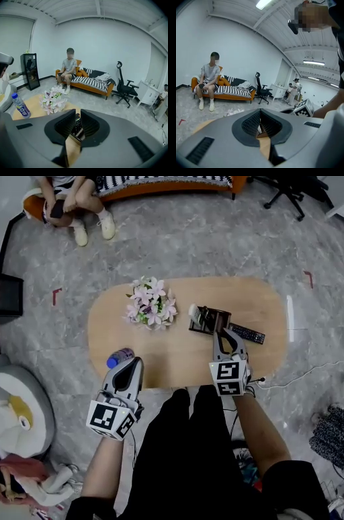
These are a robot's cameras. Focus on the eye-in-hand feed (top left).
**Question:** How far away does the surface at [90, 59] sit from the point where this was shot (feet)?
**Answer:** around 5.4 feet

**Question:** What's the distance from my viewpoint to the surface at [107, 102] (feet)?
**Answer:** around 4.1 feet

**Question:** From the camera, how far is the orange sofa at [84, 86] (feet)?
**Answer:** around 4.2 feet

**Question:** Now determine: the surface at [101, 91] or the surface at [93, 61], which is farther from the camera?
**Answer:** the surface at [93, 61]

**Question:** Let me know how far beyond the surface at [85, 87] the surface at [54, 72] sits along the viewing direction. Measure in feet.
**Answer:** around 2.8 feet

